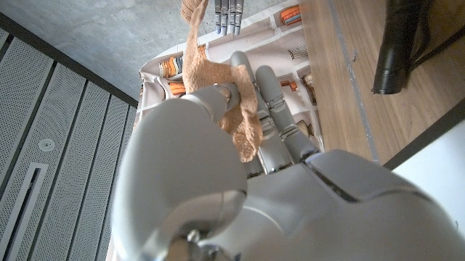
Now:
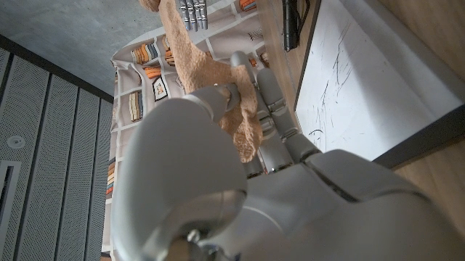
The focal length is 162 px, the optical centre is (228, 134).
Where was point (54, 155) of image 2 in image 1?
[79, 159]
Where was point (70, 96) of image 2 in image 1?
[101, 101]
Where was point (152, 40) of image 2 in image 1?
[181, 53]
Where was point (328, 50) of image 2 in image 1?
out of view
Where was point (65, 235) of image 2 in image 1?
[78, 242]
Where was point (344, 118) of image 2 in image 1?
out of view
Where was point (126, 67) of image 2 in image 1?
[152, 80]
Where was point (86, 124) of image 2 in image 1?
[112, 130]
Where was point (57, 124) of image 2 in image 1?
[86, 129]
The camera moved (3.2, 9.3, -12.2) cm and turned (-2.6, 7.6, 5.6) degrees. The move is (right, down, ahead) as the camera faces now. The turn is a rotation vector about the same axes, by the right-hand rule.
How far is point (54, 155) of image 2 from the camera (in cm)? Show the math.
Match in image 1: (79, 159)
Lens distortion: small
Without the rotation = (79, 159) rotated by (2.6, -7.6, -5.6) degrees = (39, 172)
Shift in y = 172 − 155 = 17 px
Pixels from centre = 172 − 134 = 38 px
Depth = (focal length × move down − pixels from centre × move ahead) / shift = (162 × 9.3 − 38 × (-12.2)) / 17 = (1506.6 − (-463.6)) / 17 = 1970.2 / 17 = 115.9 cm
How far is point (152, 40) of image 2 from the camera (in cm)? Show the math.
Match in image 1: (181, 53)
Lens distortion: small, but non-square pixels can throw off triangulation
Depth ≈ 96.9 cm
